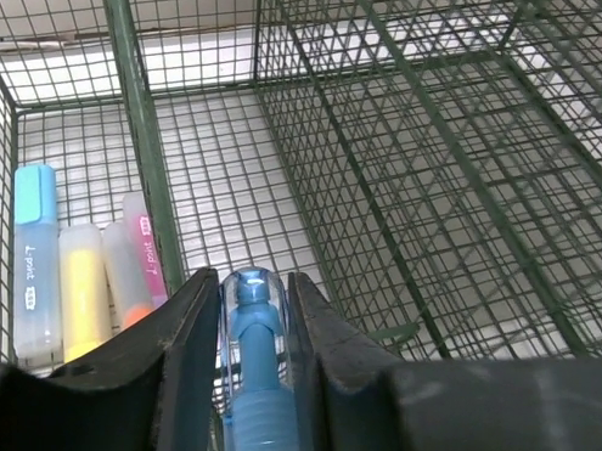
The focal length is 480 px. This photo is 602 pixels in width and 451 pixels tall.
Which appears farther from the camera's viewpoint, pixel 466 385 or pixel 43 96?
pixel 43 96

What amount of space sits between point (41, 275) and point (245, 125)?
6.71 inches

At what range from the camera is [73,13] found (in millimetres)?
381

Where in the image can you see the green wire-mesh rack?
[428, 173]

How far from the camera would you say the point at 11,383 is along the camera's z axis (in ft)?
0.123

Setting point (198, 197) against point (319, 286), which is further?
point (198, 197)

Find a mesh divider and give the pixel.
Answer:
(139, 161)

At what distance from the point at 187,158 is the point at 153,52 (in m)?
0.116

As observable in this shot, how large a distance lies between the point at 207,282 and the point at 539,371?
10.4cm

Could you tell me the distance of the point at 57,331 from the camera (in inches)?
9.11

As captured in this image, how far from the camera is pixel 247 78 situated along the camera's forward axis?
14.36 inches

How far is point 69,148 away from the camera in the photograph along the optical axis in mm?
312

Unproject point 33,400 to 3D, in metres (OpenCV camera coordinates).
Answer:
(-0.024, 0.016, 0.040)

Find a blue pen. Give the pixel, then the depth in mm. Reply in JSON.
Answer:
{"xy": [252, 416], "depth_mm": 138}

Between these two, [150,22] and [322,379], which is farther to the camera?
[150,22]

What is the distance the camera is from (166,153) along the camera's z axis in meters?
0.320

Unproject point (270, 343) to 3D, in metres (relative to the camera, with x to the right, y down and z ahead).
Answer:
(-0.009, 0.035, 0.143)

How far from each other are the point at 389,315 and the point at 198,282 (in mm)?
170

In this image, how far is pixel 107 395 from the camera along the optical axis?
2.02 inches

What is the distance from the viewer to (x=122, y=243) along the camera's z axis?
251 mm
